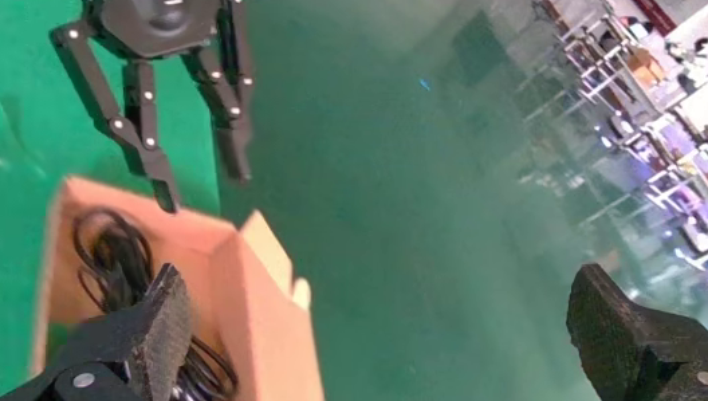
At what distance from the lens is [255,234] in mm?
684

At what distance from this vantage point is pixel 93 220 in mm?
557

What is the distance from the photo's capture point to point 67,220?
54.2 centimetres

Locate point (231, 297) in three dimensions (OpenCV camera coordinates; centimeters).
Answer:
(-12.8, 10.1, 60.1)

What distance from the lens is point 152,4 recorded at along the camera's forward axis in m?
0.309

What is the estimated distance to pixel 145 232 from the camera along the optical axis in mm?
595

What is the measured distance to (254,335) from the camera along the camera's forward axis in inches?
22.65

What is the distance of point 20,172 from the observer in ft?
1.779

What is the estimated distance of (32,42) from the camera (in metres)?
0.647

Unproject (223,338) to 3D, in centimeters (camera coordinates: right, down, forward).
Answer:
(-13.4, 14.1, 58.5)

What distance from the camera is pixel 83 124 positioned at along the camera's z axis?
630 mm

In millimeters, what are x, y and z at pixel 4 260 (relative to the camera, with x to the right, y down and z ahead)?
(-295, 51, 481)
